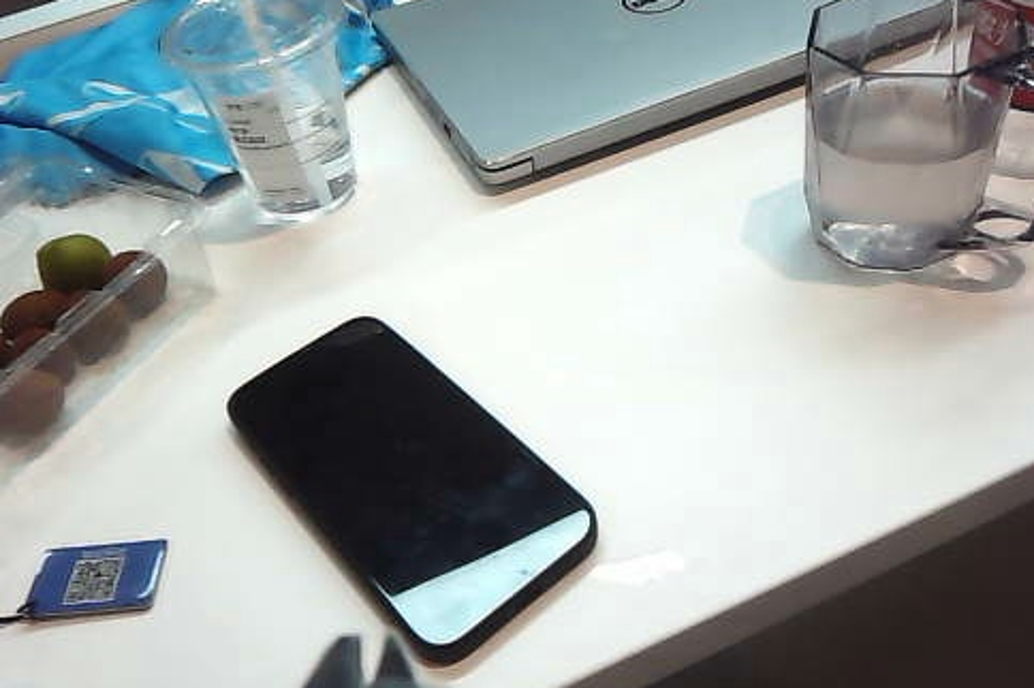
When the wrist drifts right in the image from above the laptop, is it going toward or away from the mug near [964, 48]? toward
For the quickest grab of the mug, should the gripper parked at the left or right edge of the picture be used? right
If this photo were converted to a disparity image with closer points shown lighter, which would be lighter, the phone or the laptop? the phone
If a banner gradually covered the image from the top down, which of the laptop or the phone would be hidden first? the laptop
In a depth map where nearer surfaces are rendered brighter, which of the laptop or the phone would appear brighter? the phone
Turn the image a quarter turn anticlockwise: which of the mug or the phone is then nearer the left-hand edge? the mug
